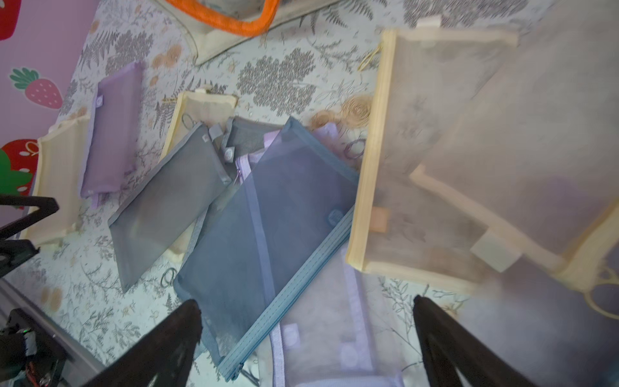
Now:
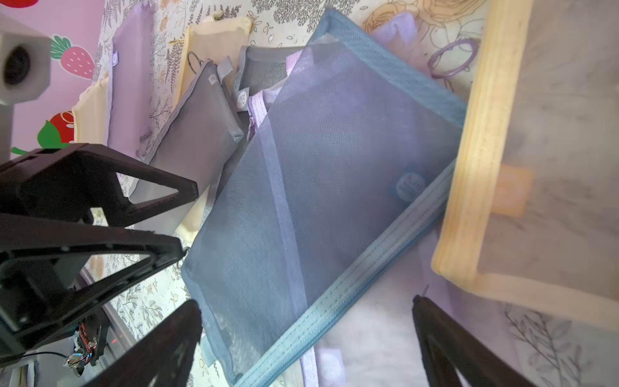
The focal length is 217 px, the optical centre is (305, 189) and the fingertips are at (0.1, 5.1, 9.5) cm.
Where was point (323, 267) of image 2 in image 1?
[285, 268]
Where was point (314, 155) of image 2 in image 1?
[280, 197]
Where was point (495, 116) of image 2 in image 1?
[370, 182]
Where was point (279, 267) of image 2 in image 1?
[255, 271]
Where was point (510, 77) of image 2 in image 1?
[375, 165]
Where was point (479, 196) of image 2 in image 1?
[363, 222]
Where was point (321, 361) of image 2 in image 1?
[284, 333]
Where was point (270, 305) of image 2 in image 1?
[248, 299]
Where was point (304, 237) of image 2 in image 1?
[273, 249]
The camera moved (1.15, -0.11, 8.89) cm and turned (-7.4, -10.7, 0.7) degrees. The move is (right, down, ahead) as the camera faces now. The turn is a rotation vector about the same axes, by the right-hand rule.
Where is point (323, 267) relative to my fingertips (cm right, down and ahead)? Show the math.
Match in image 1: (285, 268)
Lens distortion: small
With the camera's turn undone = (285, 268) rotated by (7.4, 10.7, -0.7) degrees = (326, 237)
Disparity in y = 237 - 267 = -30 px
Pixels from centre = 237 - 189 = 48 px
Depth = (focal length * move down - pixels from centre * move ahead) / disparity = (217 * (-0.11) - 48 * 8.89) / (-30) = (-23.87 - 426.72) / (-30) = -450.59 / (-30) = 15.0 cm
Right of the camera ≈ 1.2 cm
Down from the camera ≈ 5.0 cm
From the fingertips = (right, down, depth) - fingertips = (1.2, 5.0, 15.0) - (0.1, 5.1, 9.5) = (1.1, -0.1, 5.5) cm
If I closed now, would that point be between the fingertips? no
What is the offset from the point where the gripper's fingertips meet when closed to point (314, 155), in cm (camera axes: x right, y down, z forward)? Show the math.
Match in image 1: (280, 197)
Lens distortion: small, but non-square pixels can throw off triangulation
Depth ≈ 15.4 cm
Right of the camera = (x - centre x) * depth / focal length = (314 - 305) * 15.4 / 217 = 0.6 cm
Down from the camera = (y - centre y) * depth / focal length = (155 - 189) * 15.4 / 217 = -2.4 cm
From the fingertips = (right, down, depth) - fingertips = (0.6, -2.4, 15.4) - (0.1, 5.1, 9.5) = (0.5, -7.5, 5.9) cm
If I closed now, would that point be between the fingertips? no
